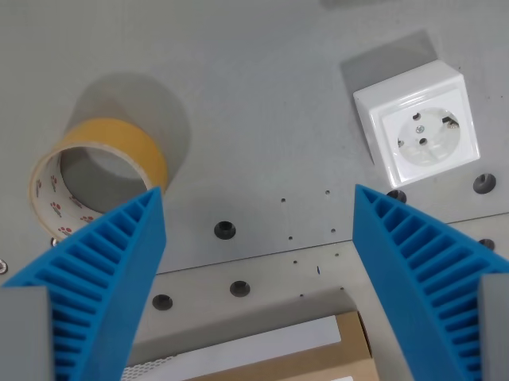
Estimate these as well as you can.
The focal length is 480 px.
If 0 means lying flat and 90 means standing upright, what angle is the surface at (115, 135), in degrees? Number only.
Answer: 90
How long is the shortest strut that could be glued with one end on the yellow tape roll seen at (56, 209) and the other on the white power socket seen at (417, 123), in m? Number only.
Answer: 0.145
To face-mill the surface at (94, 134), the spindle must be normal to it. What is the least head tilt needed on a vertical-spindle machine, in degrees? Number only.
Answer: 89
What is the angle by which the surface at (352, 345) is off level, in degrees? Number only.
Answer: 88
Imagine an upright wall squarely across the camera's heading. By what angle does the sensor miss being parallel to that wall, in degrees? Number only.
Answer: 64
